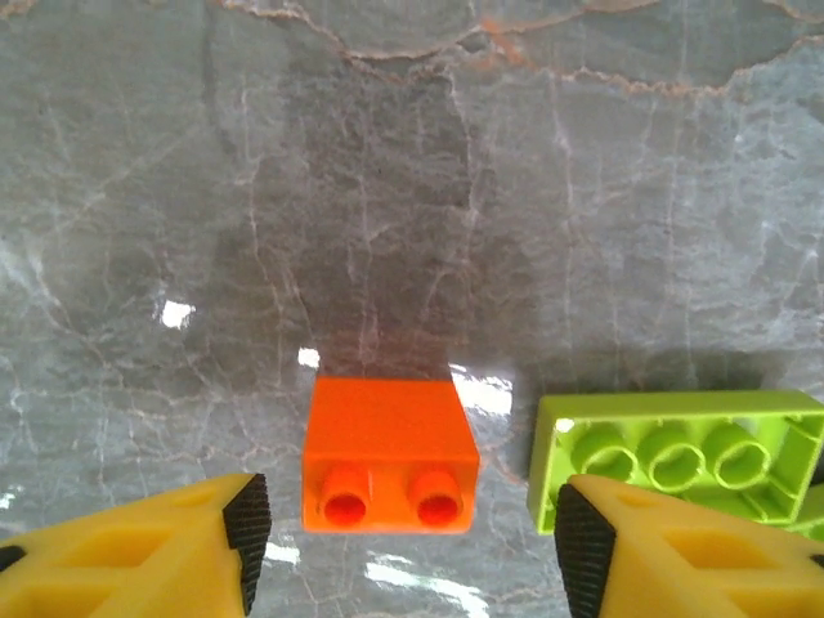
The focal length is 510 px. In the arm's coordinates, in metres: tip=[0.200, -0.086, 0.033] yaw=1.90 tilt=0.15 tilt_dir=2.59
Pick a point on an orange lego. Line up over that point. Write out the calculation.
Orange lego: pixel (390, 453)
Where the gripper would land: (412, 497)
Error right in the picture: about -0.003 m
Error up in the picture: about 0.010 m
Picture right, in the arm's axes = (cos(yaw), sin(yaw)) = (cos(1.90), sin(1.90)) = (-0.323, 0.946)
Picture up, in the arm's axes = (-sin(yaw), cos(yaw)) = (-0.946, -0.323)
Move = error right * picture right + error up * picture up = -0.003 * (-0.323, 0.946) + 0.010 * (-0.946, -0.323) = (-0.008, -0.006) m
Target = tip + move = (0.200, -0.086) + (-0.008, -0.006) = (0.192, -0.092) m
Length of the move = sqrt((-0.008)^2 + (-0.006)^2) = 0.010 m
Lined up before the move (within 0.02 m)? 0.010 < 0.02, so yes
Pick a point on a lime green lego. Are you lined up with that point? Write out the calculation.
Lime green lego: pixel (730, 451)
Where the gripper would land: (412, 497)
Error right in the picture: about 0.074 m
Error up in the picture: about -0.006 m (measured in the arm's xy plane; from this camera angle, the point appears above the landing spot)
Picture right, in the arm's axes = (cos(yaw), sin(yaw)) = (cos(1.90), sin(1.90)) = (-0.323, 0.946)
Picture up, in the arm's axes = (-sin(yaw), cos(yaw)) = (-0.946, -0.323)
Move = error right * picture right + error up * picture up = 0.074 * (-0.323, 0.946) + (-0.006) * (-0.946, -0.323) = (-0.018, 0.072) m
Target = tip + move = (0.200, -0.086) + (-0.018, 0.072) = (0.182, -0.014) m
Length of the move = sqrt((-0.018)^2 + 0.072^2) = 0.074 m
Lined up (within 0.02 m)? 0.074 >= 0.02, so no
